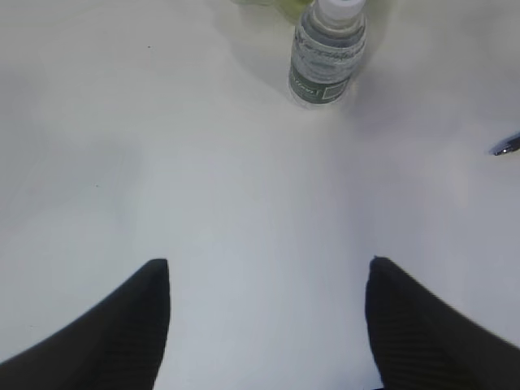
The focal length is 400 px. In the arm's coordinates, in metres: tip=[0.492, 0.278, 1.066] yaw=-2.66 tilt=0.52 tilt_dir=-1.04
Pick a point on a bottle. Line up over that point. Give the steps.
Bottle: at (327, 50)
Where the gripper would land: (272, 256)
Error right in the picture ≈ 0.042 m
Error up in the picture ≈ 0.160 m
Picture right, in the arm's axes = (cos(yaw), sin(yaw)) = (cos(-2.66), sin(-2.66)) = (-0.886, -0.463)
Picture up, in the arm's axes = (-sin(yaw), cos(yaw)) = (0.463, -0.886)
Move = error right × picture right + error up × picture up = 0.042 × (-0.886, -0.463) + 0.160 × (0.463, -0.886) = (0.037, -0.161) m
Goal = tip + move = (0.492, 0.278) + (0.037, -0.161) = (0.529, 0.117) m
Distance to move = √(0.037² + (-0.161)²) = 0.165 m
Lined up to begin with (within 0.02 m)? 0.165 ≥ 0.02, so no
